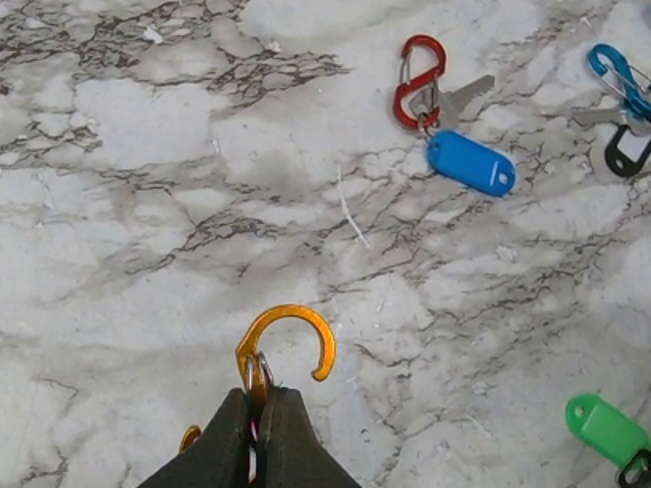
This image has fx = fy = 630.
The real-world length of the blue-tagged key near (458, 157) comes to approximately 1.9 in.
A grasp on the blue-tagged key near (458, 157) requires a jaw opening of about 0.9 in.
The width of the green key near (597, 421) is 0.8 in.
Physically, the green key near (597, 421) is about 1.6 in in length.
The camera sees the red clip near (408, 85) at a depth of 11.9 in.
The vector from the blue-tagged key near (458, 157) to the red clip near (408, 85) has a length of 1.7 in.
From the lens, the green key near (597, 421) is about 11.8 in away.
